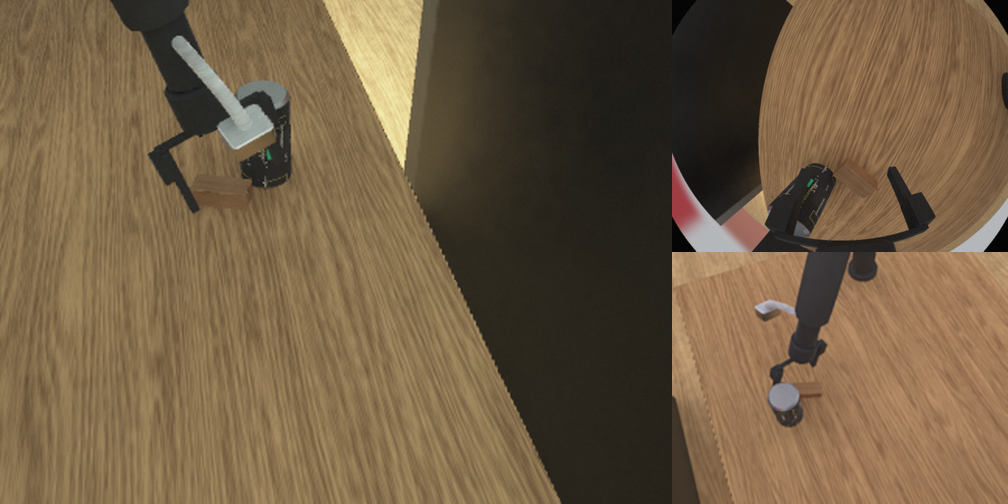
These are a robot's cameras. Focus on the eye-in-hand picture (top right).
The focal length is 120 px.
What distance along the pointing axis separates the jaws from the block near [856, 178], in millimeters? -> 17
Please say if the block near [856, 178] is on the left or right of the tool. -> right
